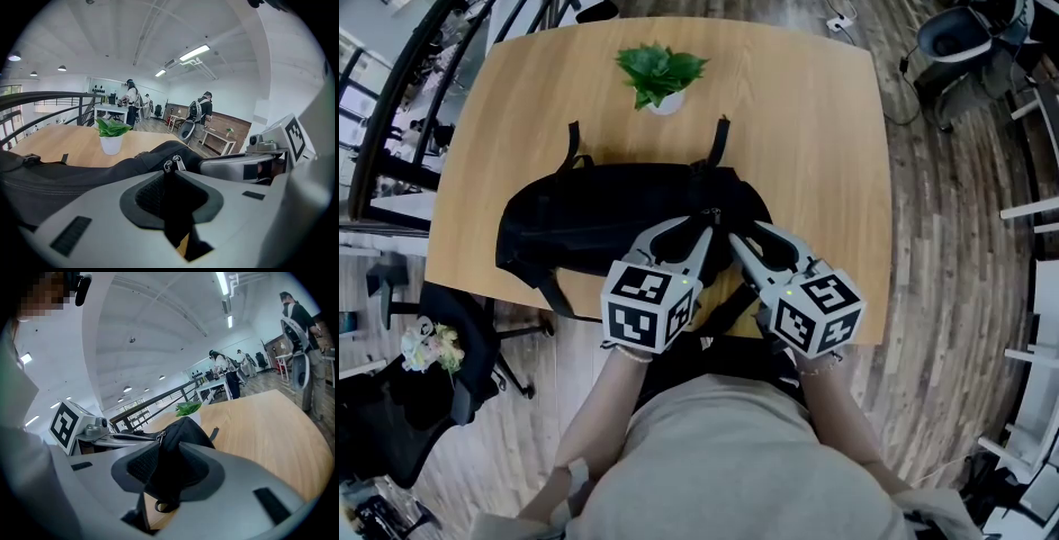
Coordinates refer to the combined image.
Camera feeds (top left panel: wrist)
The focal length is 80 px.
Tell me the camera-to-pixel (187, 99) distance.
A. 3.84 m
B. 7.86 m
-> A
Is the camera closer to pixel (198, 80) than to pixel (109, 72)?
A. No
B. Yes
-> B
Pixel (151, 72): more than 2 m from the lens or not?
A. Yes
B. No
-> A
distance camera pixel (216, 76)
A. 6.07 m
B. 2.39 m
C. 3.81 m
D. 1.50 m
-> B
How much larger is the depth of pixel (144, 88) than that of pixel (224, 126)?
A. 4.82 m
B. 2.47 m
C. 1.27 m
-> B
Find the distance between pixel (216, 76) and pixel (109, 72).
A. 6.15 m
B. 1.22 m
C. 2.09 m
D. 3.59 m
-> A
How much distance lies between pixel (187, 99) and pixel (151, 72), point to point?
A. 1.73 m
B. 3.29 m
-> B
